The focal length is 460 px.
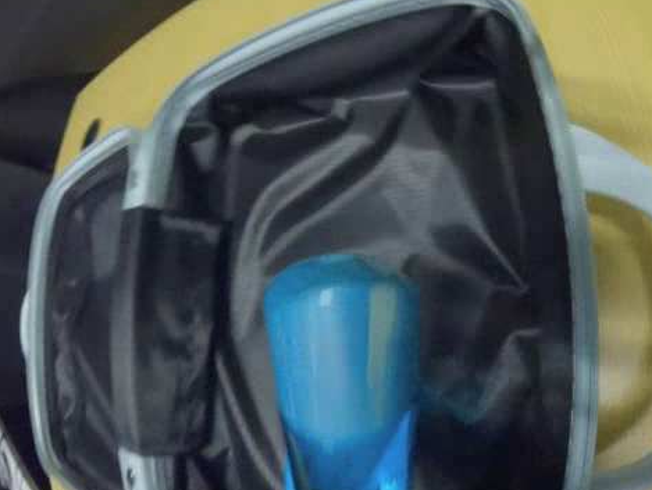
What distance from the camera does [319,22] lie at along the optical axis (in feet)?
0.820

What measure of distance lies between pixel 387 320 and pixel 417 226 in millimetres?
181

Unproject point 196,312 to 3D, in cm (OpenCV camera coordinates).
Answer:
(-9.1, 5.0, 31.0)

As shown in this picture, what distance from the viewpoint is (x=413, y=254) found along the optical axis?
0.810 ft

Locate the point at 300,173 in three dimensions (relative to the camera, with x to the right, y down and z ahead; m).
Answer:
(-0.016, -0.055, 0.303)

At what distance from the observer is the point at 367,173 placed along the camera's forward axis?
276mm

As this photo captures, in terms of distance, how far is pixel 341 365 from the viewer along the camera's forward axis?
7.6 cm

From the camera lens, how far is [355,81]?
11.05 inches

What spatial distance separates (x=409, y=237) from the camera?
25.1 centimetres

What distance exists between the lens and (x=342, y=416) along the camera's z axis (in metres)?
0.078

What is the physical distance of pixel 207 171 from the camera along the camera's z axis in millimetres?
337

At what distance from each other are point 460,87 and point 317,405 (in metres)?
0.233

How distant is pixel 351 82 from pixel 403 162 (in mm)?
73

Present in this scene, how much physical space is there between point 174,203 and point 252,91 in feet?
0.353

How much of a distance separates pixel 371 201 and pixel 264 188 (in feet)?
0.280

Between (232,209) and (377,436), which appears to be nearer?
(377,436)

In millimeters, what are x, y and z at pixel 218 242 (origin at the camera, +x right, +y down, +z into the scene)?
(-76, -4, 325)

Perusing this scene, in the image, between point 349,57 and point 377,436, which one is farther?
point 349,57

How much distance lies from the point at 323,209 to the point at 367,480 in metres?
0.222

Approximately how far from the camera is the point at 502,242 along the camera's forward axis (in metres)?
0.218
